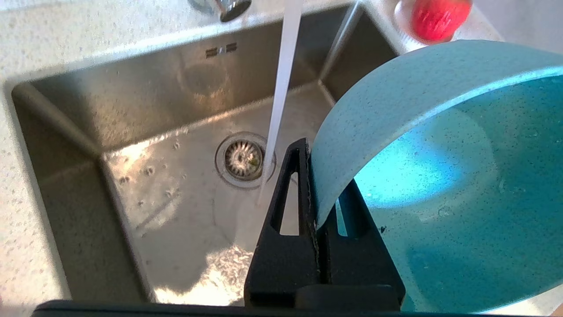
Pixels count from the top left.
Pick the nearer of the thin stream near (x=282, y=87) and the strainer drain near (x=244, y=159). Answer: the thin stream
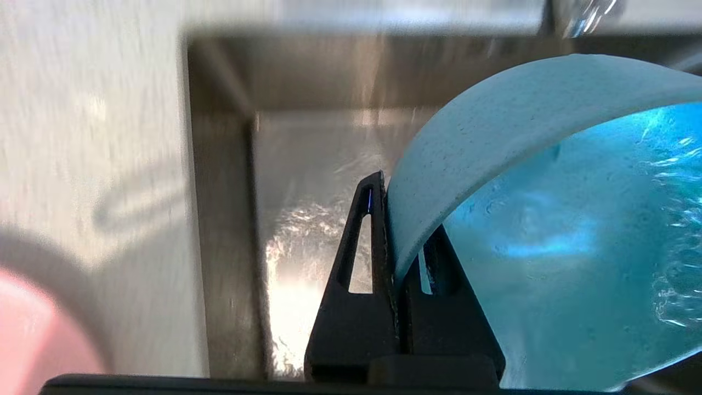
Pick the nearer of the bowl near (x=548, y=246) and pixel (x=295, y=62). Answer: the bowl near (x=548, y=246)
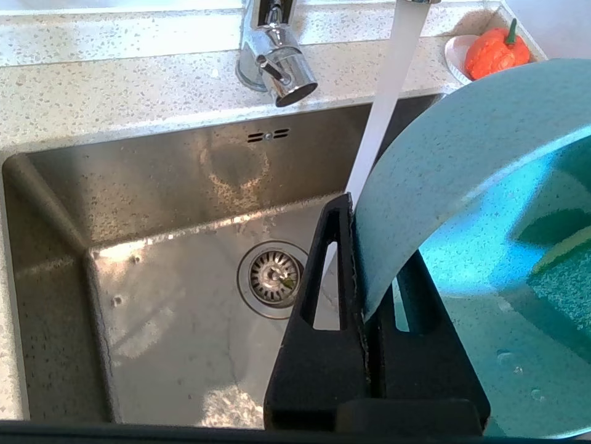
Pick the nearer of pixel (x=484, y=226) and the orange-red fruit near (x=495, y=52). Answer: pixel (x=484, y=226)
